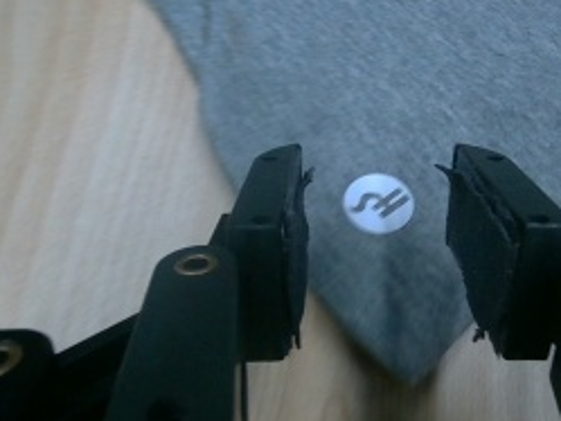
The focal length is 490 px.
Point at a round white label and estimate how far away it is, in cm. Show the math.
Pixel: (379, 201)
Edges: (343, 203), (413, 203)
Span in the image = 413 - 343 = 70 px
True span ≈ 1.8 cm
Depth = focal length · true span / span in the image = 490 · 1.8 / 70 = 12.6 cm
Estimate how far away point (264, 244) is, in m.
0.074
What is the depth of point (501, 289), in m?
0.078
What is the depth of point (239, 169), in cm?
13.0
